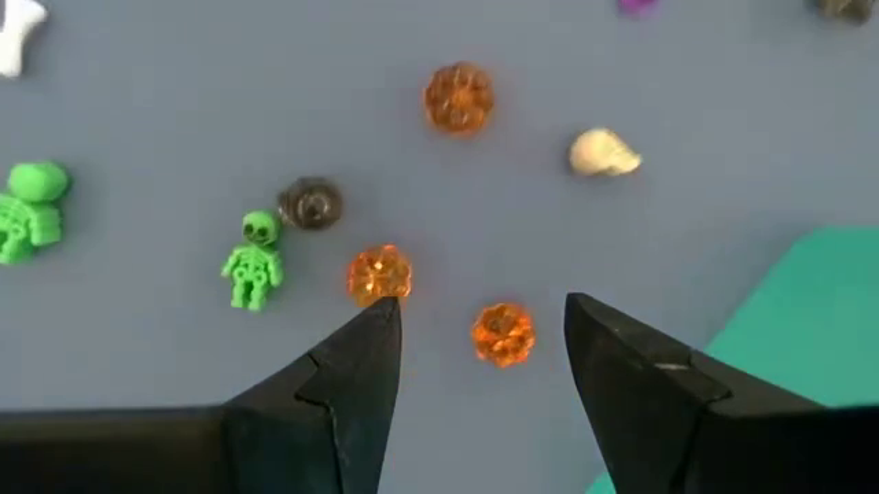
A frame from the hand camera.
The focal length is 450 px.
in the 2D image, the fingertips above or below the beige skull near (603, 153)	below
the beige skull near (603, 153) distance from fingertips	82 mm
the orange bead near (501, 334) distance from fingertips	62 mm
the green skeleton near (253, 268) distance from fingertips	84 mm
